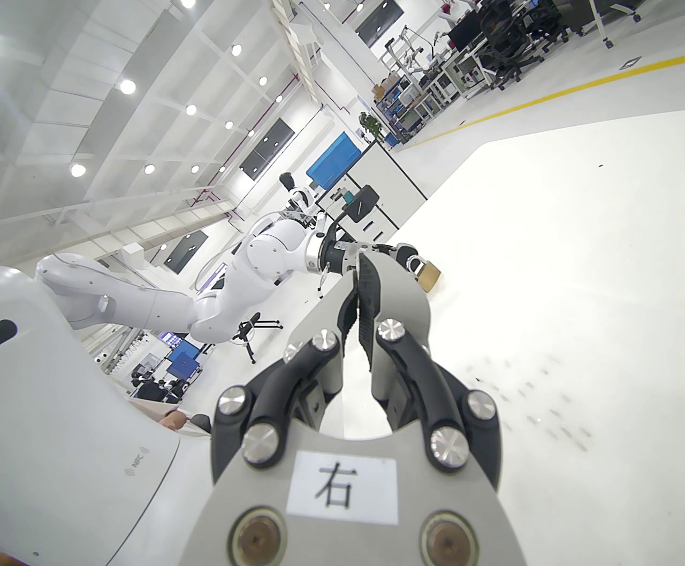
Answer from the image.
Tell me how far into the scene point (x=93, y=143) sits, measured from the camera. Seen from the camera, point (x=93, y=143) lies at a depth of 307.2 cm.
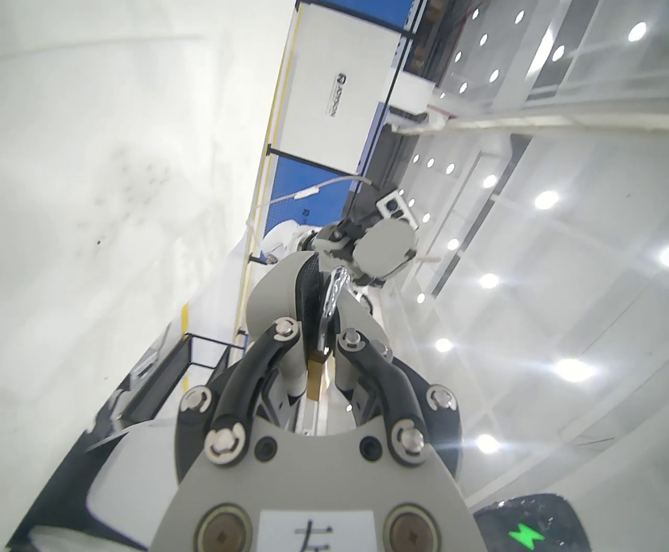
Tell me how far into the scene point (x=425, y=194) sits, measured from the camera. Seen from the camera, point (x=425, y=194) lies at a depth of 583.7 cm.
